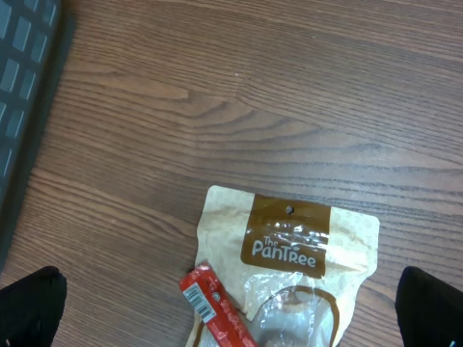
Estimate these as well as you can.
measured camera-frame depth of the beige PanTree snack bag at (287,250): 27.7 centimetres
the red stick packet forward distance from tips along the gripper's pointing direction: 13.4 centimetres
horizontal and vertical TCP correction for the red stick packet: Left by 2.1 centimetres and down by 14.1 centimetres
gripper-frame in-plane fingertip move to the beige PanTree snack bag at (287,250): Right by 5.5 centimetres and down by 11.0 centimetres
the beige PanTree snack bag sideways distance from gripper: Right by 5.5 centimetres
